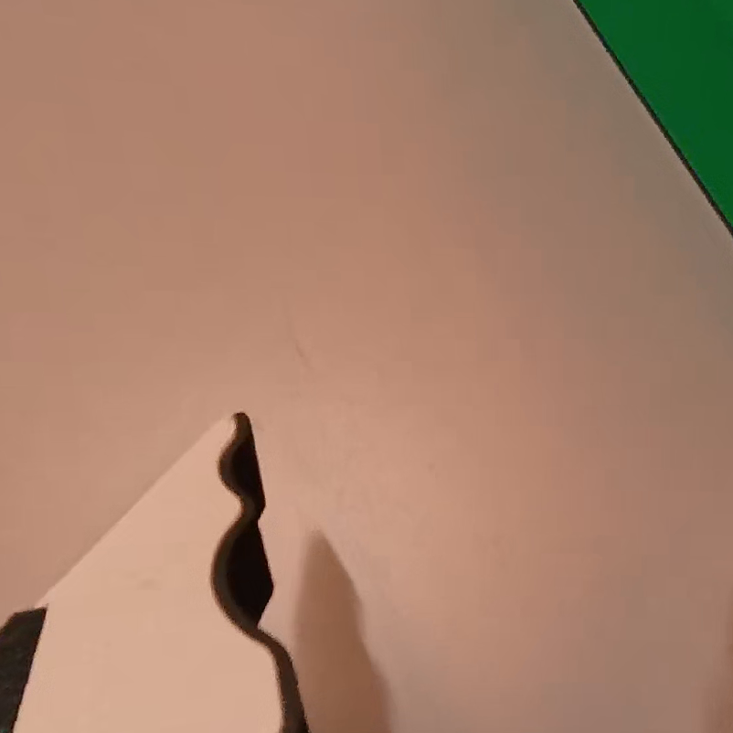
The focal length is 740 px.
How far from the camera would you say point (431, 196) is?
0.239 meters

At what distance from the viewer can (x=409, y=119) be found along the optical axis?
0.253 metres

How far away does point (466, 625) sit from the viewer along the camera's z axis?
179 millimetres

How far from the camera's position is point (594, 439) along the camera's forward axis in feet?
0.653

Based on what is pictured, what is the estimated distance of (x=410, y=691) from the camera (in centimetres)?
17.3

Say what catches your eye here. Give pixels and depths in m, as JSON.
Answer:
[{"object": "table", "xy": [32, 85], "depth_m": 0.264}]

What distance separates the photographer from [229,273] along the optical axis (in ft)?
0.758
